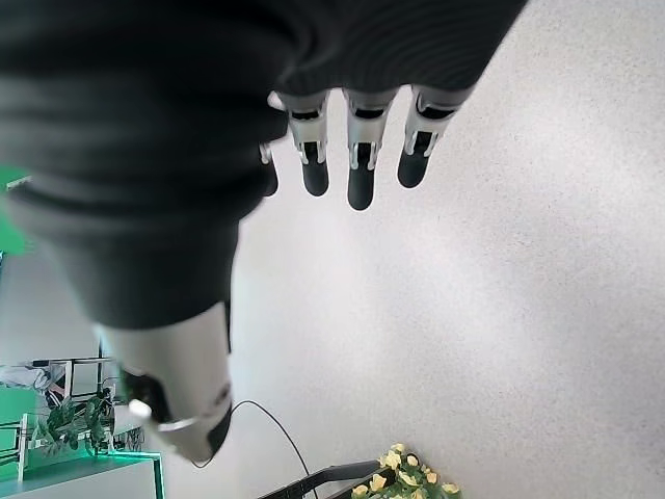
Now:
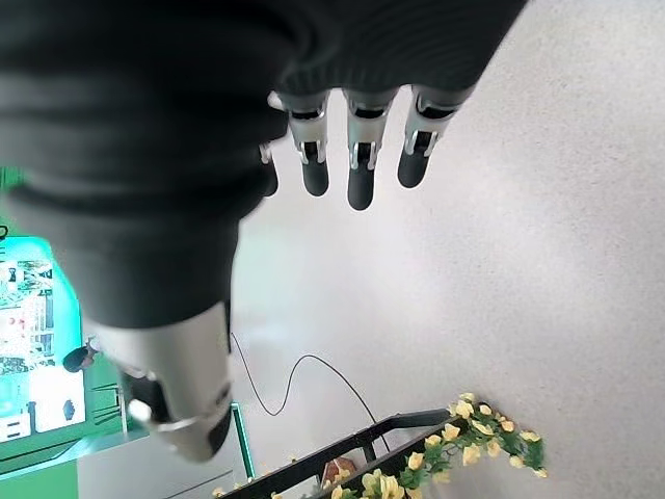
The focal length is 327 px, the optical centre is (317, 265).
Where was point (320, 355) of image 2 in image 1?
[259, 401]
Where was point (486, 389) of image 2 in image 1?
[416, 440]
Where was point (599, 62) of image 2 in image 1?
[513, 167]
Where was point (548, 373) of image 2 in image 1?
[467, 426]
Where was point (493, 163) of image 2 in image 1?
[430, 234]
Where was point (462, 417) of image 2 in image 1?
[391, 468]
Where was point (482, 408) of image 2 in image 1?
[409, 458]
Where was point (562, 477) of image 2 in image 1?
out of view
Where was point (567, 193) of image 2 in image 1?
[486, 267]
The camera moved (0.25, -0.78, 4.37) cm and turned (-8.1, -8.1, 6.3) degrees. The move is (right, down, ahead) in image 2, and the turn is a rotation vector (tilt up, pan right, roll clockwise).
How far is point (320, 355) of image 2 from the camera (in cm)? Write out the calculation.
Match in image 1: (259, 401)
Lens distortion: small
Corrected for the turn = (259, 401) rotated by (8.1, 8.1, -6.3) degrees = (319, 351)
Parallax in y = 351 - 355 = -4 px, too small to triangulate
Estimated depth: about 123.6 cm
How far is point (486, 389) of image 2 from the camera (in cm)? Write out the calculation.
Match in image 1: (416, 440)
Lens distortion: small
Corrected for the turn = (416, 440) rotated by (8.1, 8.1, -6.3) degrees = (478, 378)
Parallax in y = 378 - 389 = -11 px
Pixels from centre = 378 - 265 = 113 px
Depth = (focal length * move down - pixels from centre * move ahead) / parallax = (327 * (-0.78) - 113 * 4.37) / (-11) = (-255.06 - 493.81) / (-11) = -748.87 / (-11) = 68.1 cm
